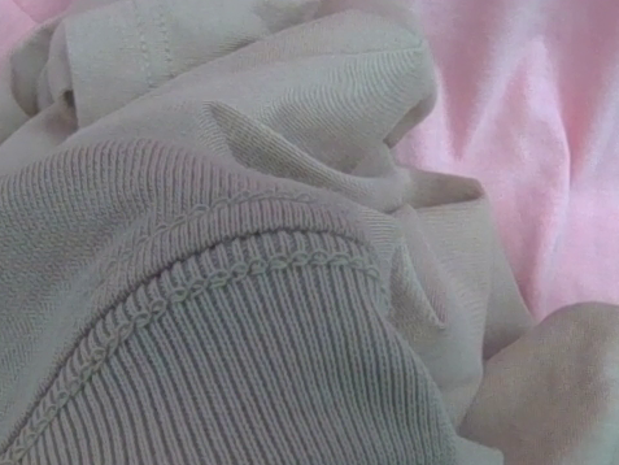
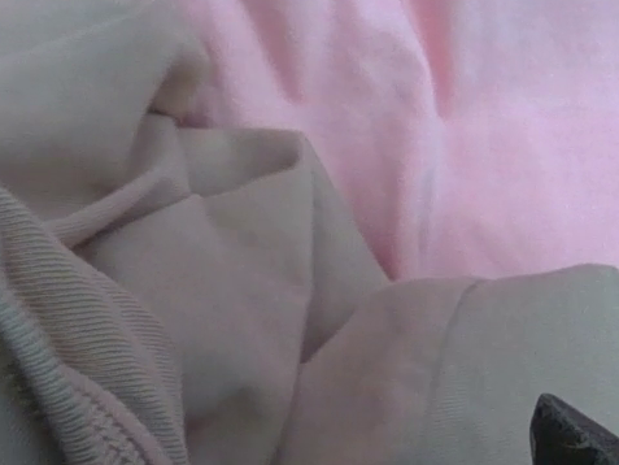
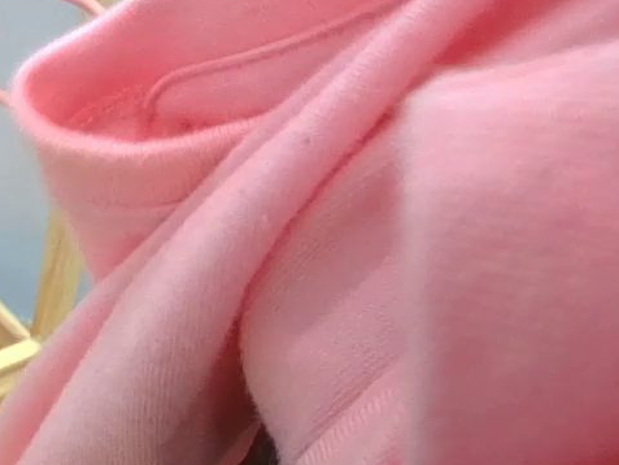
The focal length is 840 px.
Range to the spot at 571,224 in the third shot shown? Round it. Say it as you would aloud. six centimetres
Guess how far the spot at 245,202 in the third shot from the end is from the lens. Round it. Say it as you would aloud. ten centimetres
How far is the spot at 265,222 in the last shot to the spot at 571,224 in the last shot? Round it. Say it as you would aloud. three centimetres
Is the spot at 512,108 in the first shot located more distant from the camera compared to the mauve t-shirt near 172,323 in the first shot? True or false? true
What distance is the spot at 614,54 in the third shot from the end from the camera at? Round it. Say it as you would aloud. thirty centimetres
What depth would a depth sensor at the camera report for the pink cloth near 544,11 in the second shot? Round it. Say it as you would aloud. twenty-five centimetres
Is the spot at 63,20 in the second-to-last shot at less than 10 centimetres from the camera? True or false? false
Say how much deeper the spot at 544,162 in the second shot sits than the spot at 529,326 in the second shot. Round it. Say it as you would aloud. eight centimetres
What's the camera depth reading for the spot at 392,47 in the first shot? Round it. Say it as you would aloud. twenty-three centimetres
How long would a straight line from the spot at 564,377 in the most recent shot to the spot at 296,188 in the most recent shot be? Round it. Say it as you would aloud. three centimetres
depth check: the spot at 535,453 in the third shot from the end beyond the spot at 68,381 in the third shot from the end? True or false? true
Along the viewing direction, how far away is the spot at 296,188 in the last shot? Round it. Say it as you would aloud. eight centimetres
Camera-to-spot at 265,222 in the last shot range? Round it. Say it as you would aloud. eight centimetres
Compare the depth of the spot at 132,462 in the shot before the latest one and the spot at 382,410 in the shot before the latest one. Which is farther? the spot at 382,410 in the shot before the latest one
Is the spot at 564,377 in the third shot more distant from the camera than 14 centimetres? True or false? false
